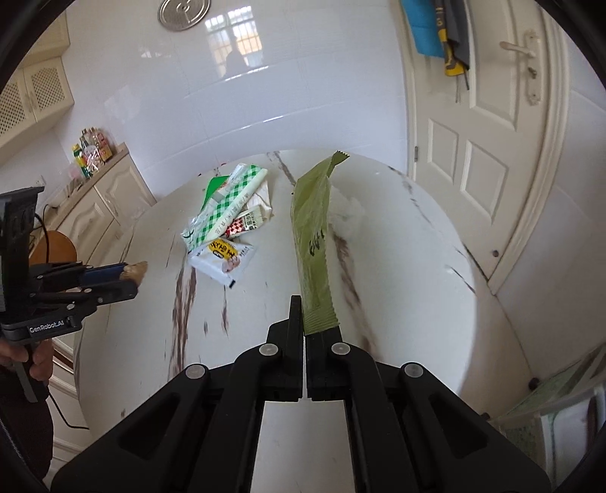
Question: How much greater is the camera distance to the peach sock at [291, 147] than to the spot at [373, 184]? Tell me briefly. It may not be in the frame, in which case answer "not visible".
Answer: not visible

Question: how far is it the spot at [147, 157] to the red-checked packet at [244, 226]
Tell me briefly. It may not be in the frame, in which case answer "not visible".
Answer: Somewhere around 132.4cm.

Question: Do you have the white-yellow packet in sight?
Answer: Yes

Question: For this photo, is the spot at [424, 321] or the spot at [153, 101] closer to the camera? Tell me briefly.
Answer: the spot at [424, 321]

Question: From where this photo was taken, how far away is the green-checked wrapper? Tell me briefly. It may not be in the frame, in which case answer "not visible".
Answer: It's about 26.7cm away.

Question: Now find how far the white door at [485, 151] is from the spot at [215, 160]. Tell me briefly. It may not be in the frame, in which case answer "not visible".
Answer: roughly 137.0cm

